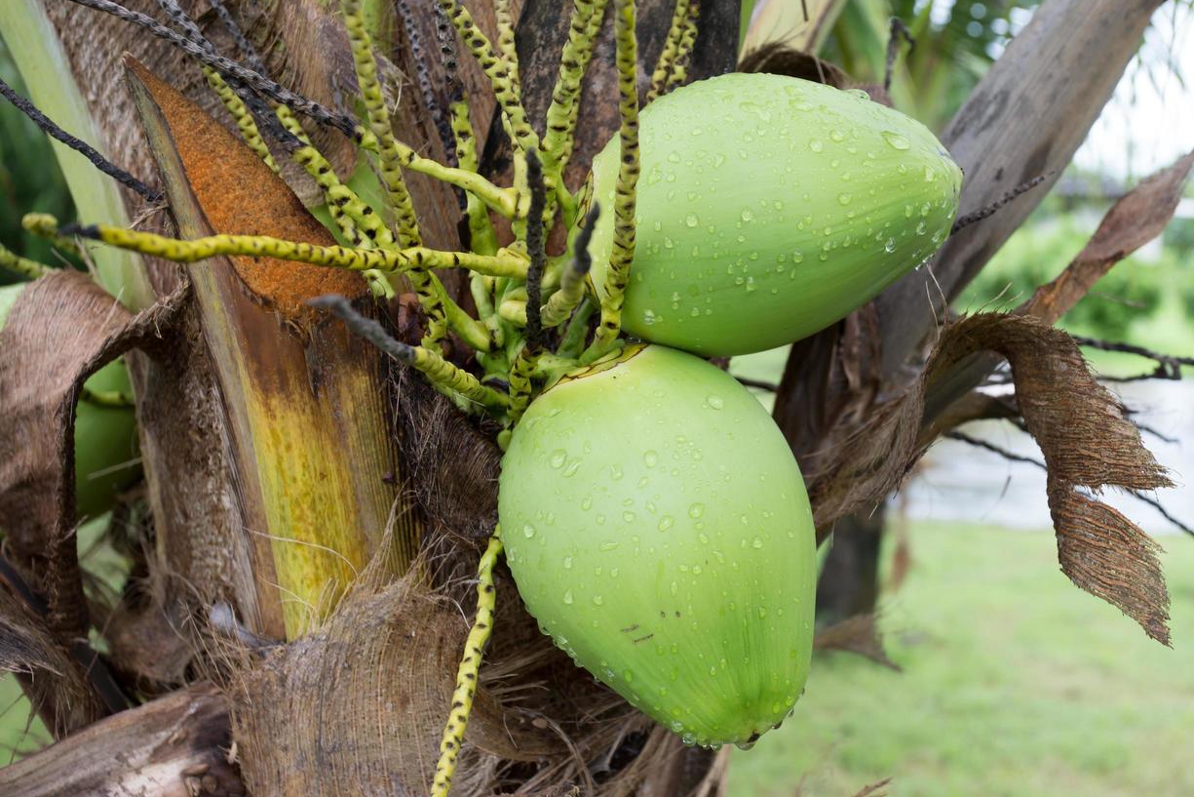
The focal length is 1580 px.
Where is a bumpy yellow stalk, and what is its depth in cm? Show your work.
Position in the image: (286, 249)
Edge pixels: (23, 223), (526, 270)
Span in pixels = sqrt((526 - 23)^2 + (270 - 223)^2) = 505 px
Actual span: about 25.3 cm
Depth = focal length * actual span / span in pixels = 1580 * 25.3 / 505 = 79.2 cm
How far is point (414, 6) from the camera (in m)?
1.023
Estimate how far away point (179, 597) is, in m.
1.080
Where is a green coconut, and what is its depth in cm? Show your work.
Position in the image: (665, 541)
Edge pixels: (588, 375), (753, 737)
Span in pixels = sqrt((753 - 588)^2 + (737 - 375)^2) = 398 px
Actual span: about 21.7 cm
Depth = focal length * actual span / span in pixels = 1580 * 21.7 / 398 = 86.1 cm
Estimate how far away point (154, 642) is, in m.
1.105
